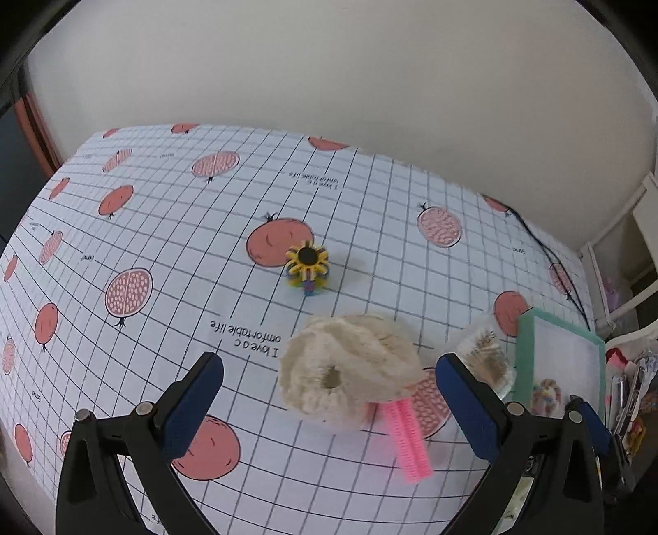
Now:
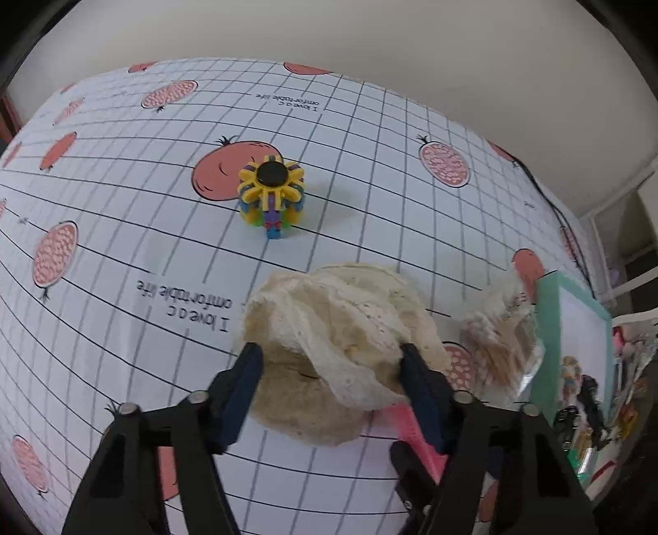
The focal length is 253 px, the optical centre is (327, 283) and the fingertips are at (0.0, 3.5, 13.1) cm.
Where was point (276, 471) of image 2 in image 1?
[305, 454]
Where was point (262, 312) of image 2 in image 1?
[303, 344]
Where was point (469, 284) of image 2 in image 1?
[452, 324]
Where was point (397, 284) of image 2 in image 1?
[391, 328]
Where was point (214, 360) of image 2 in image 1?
[267, 376]
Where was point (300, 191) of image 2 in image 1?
[326, 267]
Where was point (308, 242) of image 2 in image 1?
[332, 298]
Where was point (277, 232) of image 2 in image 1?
[311, 292]
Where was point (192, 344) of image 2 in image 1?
[252, 365]
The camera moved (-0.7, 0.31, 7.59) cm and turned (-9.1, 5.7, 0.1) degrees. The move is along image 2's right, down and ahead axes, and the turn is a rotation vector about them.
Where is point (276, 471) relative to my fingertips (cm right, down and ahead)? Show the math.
Same point in image 1: (305, 454)
Lens distortion: large, but it has little effect on this depth
With the camera's turn undone = (305, 454) rotated by (9.1, -5.7, -0.1) degrees = (283, 402)
Parallax in y = 402 - 471 = -69 px
Pixels from centre = 402 - 283 = 119 px
Depth = (focal length × move down - pixels from centre × move ahead) / parallax = (253 × 0.31 - 119 × 7.59) / (-69) = (78.43 - 903.21) / (-69) = -824.78 / (-69) = 12.0 cm
Right of the camera ≈ -3.1 cm
Down from the camera ≈ 11.4 cm
From the fingertips = (right, down, depth) - fingertips = (-3.1, 11.4, 12.0) - (0.0, 3.5, 13.1) = (-3.1, 7.9, -1.1) cm
If I closed now, would that point be between the fingertips? no
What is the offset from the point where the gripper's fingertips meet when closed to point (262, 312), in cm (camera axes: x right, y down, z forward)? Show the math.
Same point in image 1: (303, 344)
Lens distortion: too large to triangulate
Estimated depth ≈ 11.1 cm
Right of the camera = (x - centre x) × depth / focal length = (262 - 327) × 11.1 / 253 = -2.9 cm
Down from the camera = (y - centre y) × depth / focal length = (312 - 283) × 11.1 / 253 = 1.3 cm
From the fingertips = (right, down, depth) - fingertips = (-2.9, 1.3, 11.1) - (0.0, 3.5, 13.1) = (-2.9, -2.2, -2.0) cm
If I closed now, would that point be between the fingertips? no
